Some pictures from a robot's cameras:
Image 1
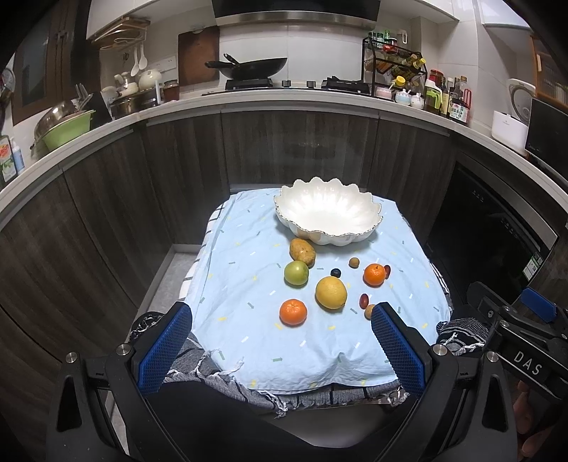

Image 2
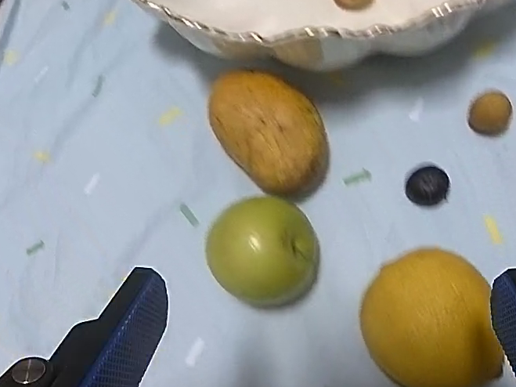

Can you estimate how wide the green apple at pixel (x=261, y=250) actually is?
4.9 cm.
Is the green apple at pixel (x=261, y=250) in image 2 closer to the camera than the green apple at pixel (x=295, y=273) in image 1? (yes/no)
Yes.
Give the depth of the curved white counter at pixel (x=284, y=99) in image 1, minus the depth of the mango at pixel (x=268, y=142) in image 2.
39.8 cm.
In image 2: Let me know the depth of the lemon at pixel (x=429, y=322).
15.7 cm.
